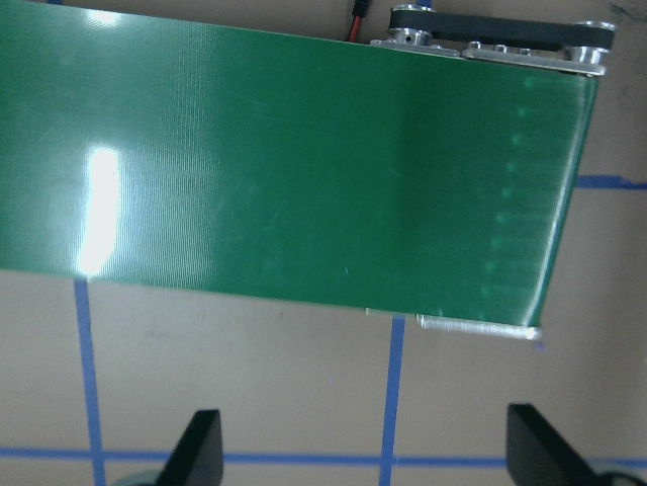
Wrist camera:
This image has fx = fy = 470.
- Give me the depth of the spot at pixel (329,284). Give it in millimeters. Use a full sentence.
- The spot at pixel (329,284) is at a depth of 287 mm.
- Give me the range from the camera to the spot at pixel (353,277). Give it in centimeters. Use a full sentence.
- The spot at pixel (353,277) lies at roughly 28.6 cm from the camera.
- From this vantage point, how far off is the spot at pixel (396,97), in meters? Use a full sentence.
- From the viewpoint of this photo, the spot at pixel (396,97) is 0.263 m away.
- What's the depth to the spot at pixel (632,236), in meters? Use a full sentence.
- The camera sees the spot at pixel (632,236) at a depth of 0.363 m.
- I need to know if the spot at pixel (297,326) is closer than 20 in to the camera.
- yes
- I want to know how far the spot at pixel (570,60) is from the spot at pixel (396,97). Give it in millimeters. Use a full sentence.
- The estimated distance from the spot at pixel (396,97) to the spot at pixel (570,60) is 101 mm.
